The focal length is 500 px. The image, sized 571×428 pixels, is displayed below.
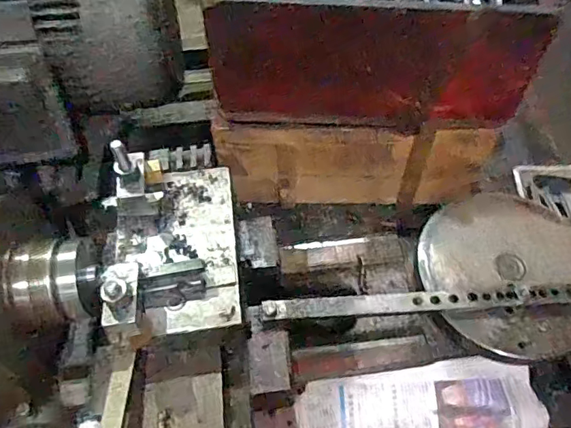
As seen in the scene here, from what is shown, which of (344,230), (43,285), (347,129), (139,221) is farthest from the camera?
(344,230)

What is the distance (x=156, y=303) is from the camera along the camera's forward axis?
0.446 meters

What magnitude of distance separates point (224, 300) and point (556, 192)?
0.531 meters

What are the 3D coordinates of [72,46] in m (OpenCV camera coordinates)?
(-0.242, -0.190, 0.586)

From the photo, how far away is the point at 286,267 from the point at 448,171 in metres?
0.274

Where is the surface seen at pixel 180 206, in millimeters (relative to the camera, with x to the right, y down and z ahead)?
(-104, -7, 503)

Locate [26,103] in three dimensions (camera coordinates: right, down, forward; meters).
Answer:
(-0.287, -0.122, 0.569)

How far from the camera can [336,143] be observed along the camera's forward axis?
642 millimetres

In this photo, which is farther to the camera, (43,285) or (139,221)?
(139,221)

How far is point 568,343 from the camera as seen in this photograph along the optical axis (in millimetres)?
473

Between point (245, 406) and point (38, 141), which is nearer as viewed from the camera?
point (245, 406)

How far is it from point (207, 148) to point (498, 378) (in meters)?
0.421

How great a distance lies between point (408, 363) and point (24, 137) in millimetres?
488

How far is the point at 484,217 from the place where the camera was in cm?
54.6

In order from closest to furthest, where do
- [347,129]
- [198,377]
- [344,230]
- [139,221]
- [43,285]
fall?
[43,285] < [198,377] < [139,221] < [347,129] < [344,230]

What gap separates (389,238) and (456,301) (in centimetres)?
10.8

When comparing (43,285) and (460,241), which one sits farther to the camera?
(460,241)

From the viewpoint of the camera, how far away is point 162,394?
0.435 meters

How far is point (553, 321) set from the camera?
477mm

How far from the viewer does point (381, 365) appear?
0.490 meters

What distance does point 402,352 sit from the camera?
1.596ft

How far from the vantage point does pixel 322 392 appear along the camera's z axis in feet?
1.807

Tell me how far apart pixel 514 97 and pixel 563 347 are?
272 mm
